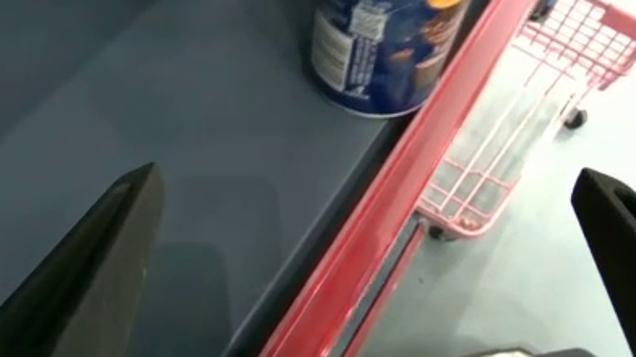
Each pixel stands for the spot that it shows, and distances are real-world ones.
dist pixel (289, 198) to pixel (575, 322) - 47.4 inches.
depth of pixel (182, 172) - 9.0 inches.
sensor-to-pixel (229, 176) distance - 9.0 inches.
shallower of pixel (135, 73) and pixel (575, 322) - Pixel (135, 73).
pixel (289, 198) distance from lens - 8.9 inches.
